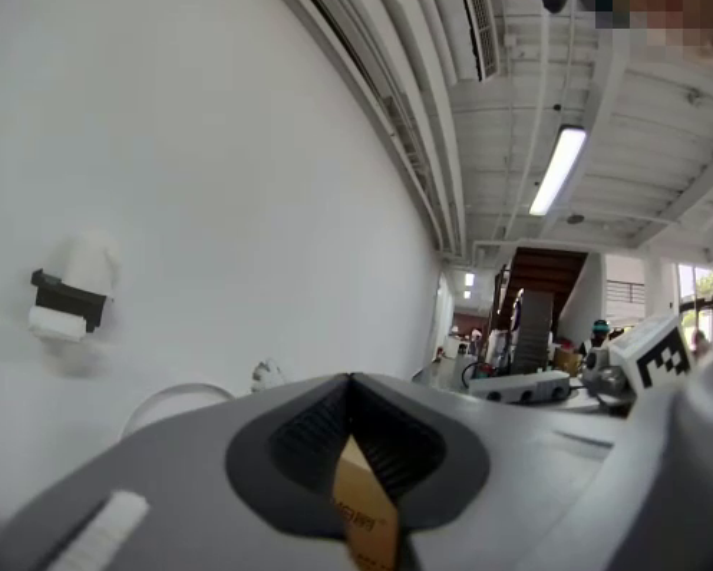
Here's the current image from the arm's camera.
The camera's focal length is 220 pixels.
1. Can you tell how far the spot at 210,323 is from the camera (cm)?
57.2 cm, roughly.
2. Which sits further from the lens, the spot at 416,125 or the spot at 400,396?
The spot at 416,125 is the farther one.
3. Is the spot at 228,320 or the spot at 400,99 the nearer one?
Closer: the spot at 228,320
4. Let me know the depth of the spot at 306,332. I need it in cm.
About 97.7 cm.
